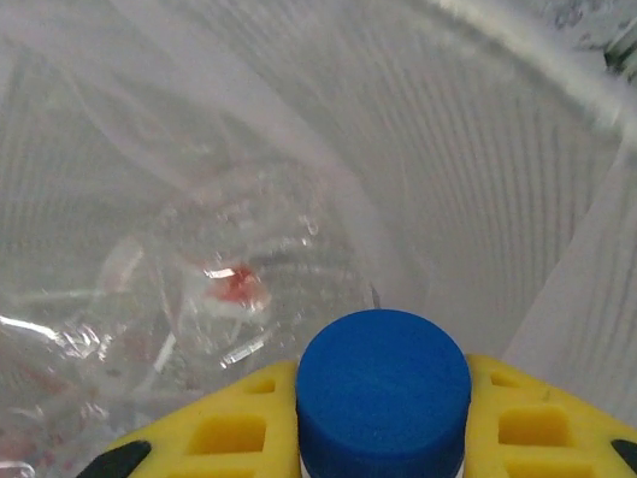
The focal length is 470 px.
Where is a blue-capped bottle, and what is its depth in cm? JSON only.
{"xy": [352, 406], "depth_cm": 7.2}
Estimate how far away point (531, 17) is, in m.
0.402
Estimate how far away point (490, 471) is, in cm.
5.8
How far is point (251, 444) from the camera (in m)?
0.062
